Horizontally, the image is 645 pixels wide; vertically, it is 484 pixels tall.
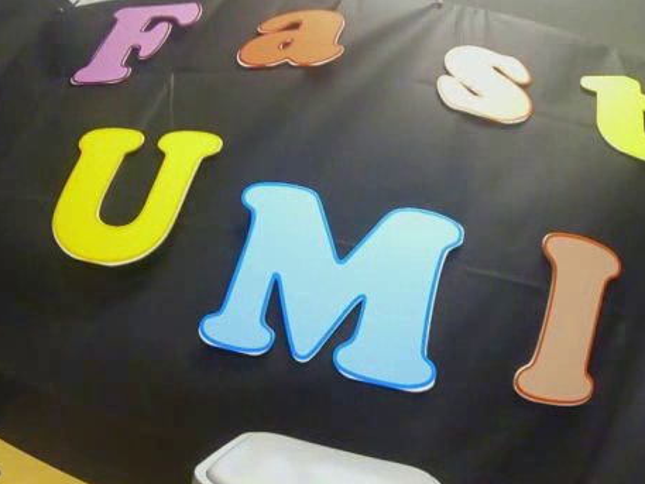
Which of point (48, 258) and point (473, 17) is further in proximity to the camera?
point (473, 17)

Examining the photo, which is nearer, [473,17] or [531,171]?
[531,171]

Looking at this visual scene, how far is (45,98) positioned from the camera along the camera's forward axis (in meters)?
0.845

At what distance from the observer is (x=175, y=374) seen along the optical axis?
2.054 feet

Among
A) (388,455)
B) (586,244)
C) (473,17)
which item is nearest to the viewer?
(388,455)

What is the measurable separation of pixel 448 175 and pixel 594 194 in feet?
0.862

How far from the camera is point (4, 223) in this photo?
738mm

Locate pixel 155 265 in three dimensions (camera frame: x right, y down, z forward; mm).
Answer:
(-264, 34, 683)

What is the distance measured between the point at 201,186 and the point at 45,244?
31.5 cm

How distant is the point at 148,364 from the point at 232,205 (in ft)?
1.020

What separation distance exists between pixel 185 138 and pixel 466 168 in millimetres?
476

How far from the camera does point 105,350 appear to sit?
0.650 metres

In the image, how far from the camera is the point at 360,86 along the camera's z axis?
0.782m

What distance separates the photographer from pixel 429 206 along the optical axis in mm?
677

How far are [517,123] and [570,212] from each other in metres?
0.207

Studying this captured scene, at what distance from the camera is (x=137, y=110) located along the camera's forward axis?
80.9 cm

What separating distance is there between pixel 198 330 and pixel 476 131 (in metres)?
0.584

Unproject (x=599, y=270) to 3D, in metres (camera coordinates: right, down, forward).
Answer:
(0.441, 0.029, 0.625)

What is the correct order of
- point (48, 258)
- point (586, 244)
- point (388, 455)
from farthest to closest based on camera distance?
1. point (48, 258)
2. point (586, 244)
3. point (388, 455)

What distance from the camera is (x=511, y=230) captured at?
2.150ft

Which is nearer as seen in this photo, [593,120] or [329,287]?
[329,287]

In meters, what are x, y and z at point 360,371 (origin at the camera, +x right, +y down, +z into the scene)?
(0.052, 0.198, 0.584)

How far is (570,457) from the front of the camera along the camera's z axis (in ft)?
1.817
